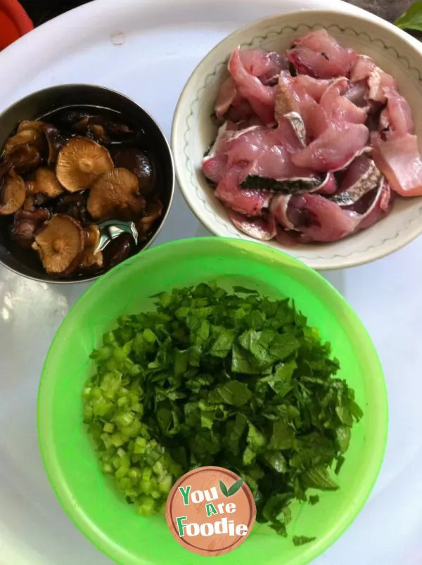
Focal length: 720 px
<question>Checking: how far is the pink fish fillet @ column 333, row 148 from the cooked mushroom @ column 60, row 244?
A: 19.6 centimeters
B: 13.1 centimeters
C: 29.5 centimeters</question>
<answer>A</answer>
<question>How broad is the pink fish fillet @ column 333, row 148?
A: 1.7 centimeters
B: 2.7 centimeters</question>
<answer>B</answer>
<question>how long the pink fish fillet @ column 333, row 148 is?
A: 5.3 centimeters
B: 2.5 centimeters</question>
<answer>A</answer>
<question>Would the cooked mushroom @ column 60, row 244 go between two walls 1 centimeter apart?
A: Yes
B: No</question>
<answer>B</answer>
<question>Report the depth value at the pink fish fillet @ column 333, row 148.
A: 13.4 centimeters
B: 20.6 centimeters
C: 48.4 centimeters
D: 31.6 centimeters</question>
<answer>C</answer>
